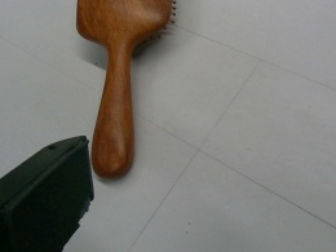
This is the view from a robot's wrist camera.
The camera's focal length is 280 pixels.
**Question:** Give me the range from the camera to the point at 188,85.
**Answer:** Around 23.1 cm.

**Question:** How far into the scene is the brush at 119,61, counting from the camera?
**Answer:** Around 22.1 cm.

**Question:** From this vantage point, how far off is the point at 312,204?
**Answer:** Around 16.7 cm.

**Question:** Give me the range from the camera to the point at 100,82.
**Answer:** Around 25.4 cm.

